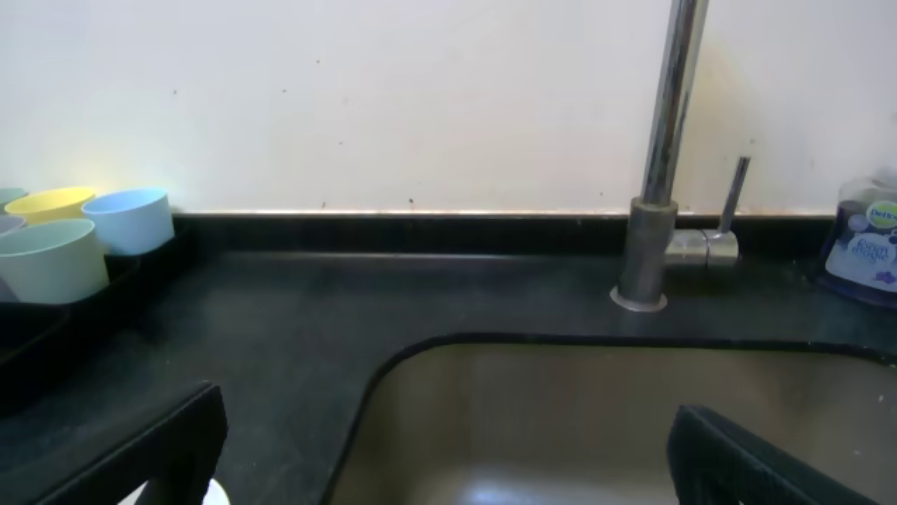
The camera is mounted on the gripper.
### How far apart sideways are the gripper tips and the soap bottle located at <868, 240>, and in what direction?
It's 303 mm right.

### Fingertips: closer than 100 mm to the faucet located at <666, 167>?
No.

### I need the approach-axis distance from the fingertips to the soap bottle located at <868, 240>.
Something like 246 mm.

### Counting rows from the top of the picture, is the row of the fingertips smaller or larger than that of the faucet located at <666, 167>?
The row number is larger for the fingertips.

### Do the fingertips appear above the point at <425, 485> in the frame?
Yes.

